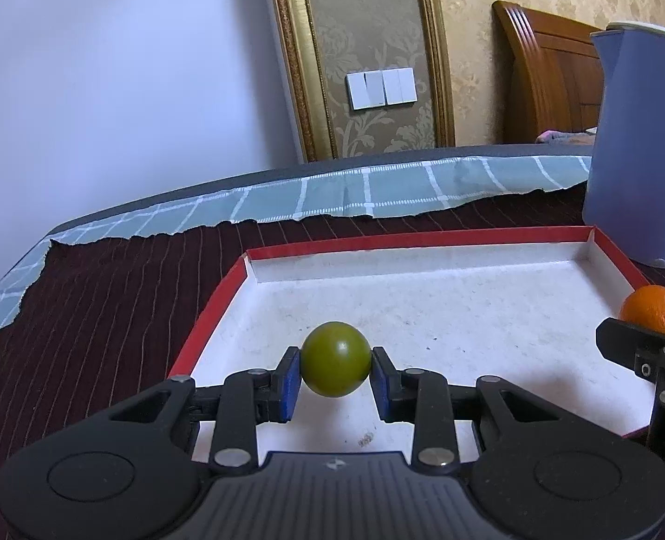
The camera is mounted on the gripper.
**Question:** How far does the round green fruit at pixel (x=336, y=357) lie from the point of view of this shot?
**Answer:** 13.6 cm

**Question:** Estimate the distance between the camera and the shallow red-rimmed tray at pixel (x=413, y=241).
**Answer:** 27.5 cm

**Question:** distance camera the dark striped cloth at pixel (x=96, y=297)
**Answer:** 33.9 cm

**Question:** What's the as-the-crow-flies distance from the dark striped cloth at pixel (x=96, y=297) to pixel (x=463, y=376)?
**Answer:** 38.4 cm

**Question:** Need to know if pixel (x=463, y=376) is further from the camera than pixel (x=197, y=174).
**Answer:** no

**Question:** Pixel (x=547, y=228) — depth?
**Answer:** 25.3 cm

